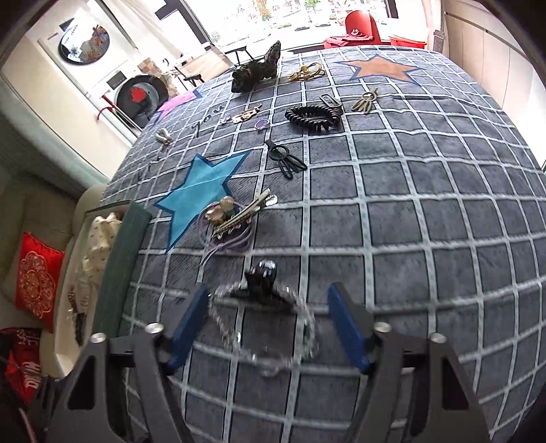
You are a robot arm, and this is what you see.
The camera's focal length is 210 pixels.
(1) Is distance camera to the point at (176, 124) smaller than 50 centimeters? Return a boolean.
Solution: true
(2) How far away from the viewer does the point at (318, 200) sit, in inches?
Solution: 6.1 inches
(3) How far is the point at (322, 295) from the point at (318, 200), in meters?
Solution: 0.071 meters
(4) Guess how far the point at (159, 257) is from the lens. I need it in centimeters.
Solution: 19.3 centimeters
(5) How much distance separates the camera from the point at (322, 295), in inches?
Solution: 4.9 inches
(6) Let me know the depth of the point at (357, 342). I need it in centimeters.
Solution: 6.8 centimeters
